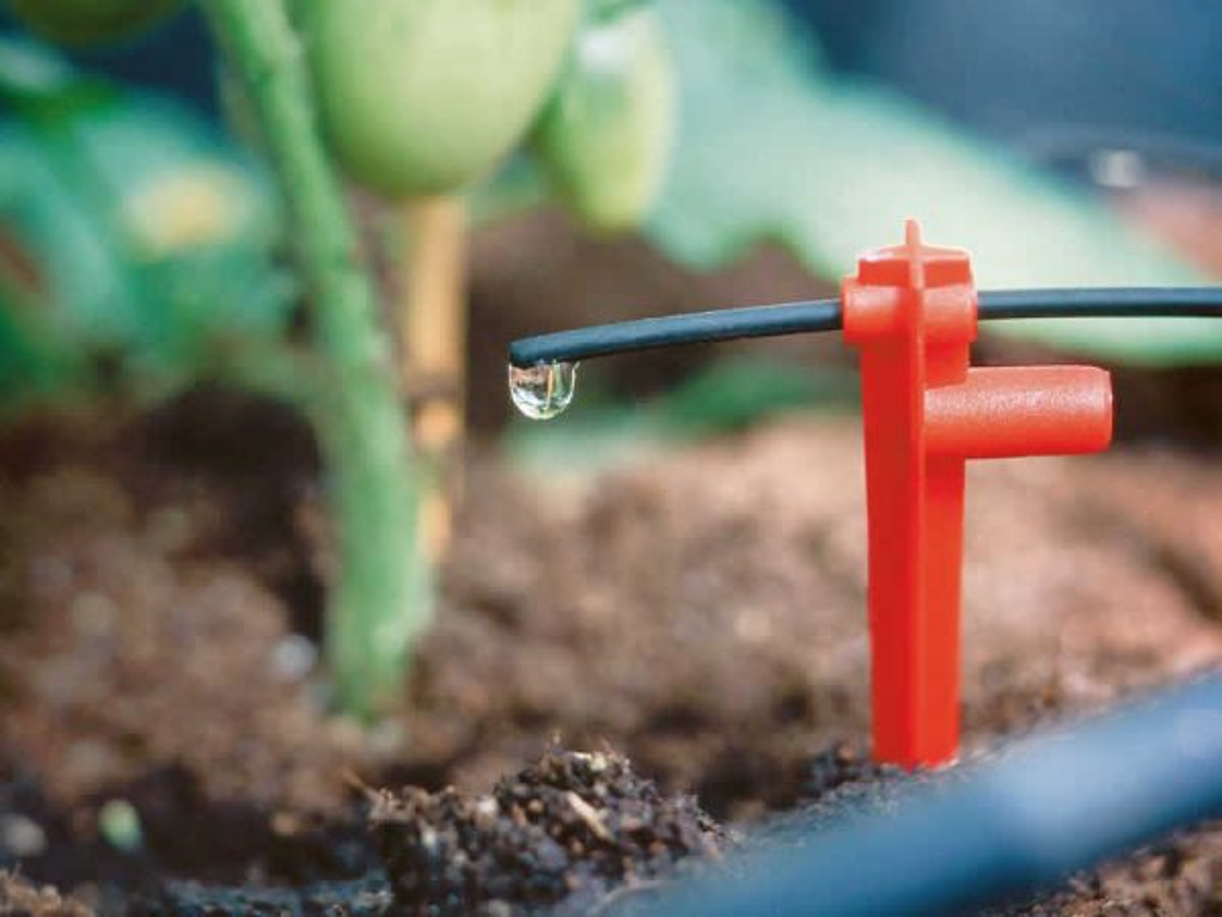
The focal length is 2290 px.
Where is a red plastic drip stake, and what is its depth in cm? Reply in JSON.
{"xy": [931, 471], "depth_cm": 22.8}
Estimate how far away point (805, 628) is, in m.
0.322
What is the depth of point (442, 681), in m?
0.308
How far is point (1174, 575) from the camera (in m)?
0.338
